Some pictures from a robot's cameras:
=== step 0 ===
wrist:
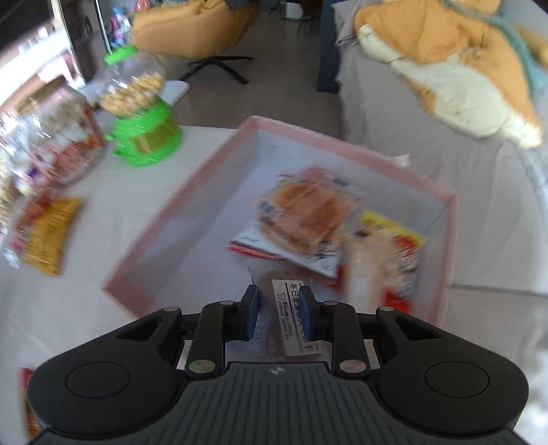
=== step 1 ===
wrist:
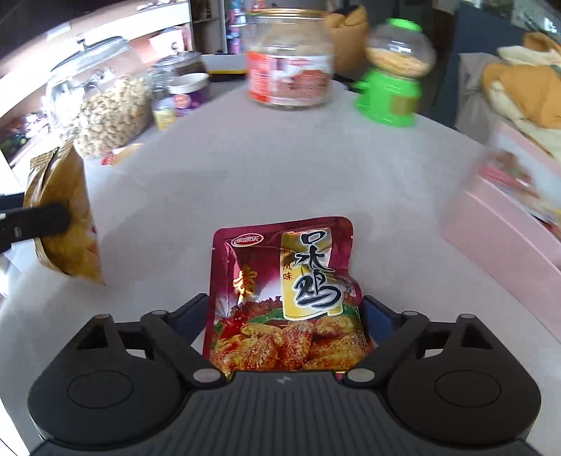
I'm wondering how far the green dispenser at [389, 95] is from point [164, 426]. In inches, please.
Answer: ~14 in
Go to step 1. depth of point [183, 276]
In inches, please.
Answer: That's 7 in.
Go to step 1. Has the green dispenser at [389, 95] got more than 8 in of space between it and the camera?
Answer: yes
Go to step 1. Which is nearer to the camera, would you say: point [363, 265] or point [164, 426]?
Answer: That's point [164, 426].
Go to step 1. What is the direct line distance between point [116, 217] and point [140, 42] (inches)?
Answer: Straight line: 82 in.
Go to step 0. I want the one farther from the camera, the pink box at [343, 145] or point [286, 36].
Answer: Looks like point [286, 36].
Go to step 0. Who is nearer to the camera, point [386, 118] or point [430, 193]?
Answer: Point [430, 193].
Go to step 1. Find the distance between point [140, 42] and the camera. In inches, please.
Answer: That's 53 in.
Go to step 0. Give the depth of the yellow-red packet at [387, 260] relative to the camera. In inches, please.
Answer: It's roughly 7 in from the lens.
